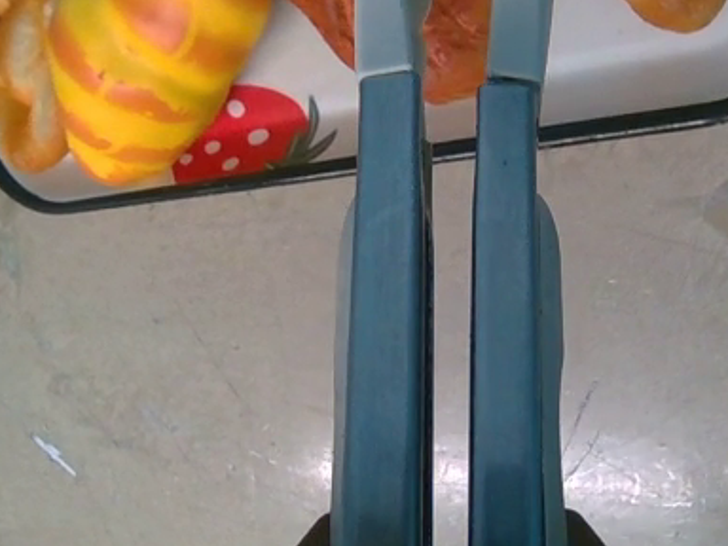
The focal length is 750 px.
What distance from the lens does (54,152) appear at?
0.324 metres

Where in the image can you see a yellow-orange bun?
(154,44)

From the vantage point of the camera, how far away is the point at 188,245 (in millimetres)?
333

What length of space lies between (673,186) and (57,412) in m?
0.320

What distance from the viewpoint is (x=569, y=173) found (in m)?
0.249

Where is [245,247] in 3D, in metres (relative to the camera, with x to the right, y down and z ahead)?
(-0.049, -0.011, 0.319)

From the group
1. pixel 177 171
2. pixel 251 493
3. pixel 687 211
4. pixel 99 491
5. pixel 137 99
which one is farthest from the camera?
pixel 99 491

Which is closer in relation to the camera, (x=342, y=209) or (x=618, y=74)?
(x=618, y=74)

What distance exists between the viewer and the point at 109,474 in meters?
0.390

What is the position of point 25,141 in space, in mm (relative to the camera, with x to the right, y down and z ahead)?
(-140, -55, 326)

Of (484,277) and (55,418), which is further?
(55,418)

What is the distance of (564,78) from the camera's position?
0.242 metres

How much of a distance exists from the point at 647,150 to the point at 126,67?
17.2 cm

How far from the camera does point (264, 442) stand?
13.28 inches

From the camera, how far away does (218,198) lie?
1.050 feet

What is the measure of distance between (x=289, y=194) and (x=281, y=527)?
15.4 cm

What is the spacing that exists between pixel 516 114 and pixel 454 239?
193mm

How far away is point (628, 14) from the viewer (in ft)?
0.749
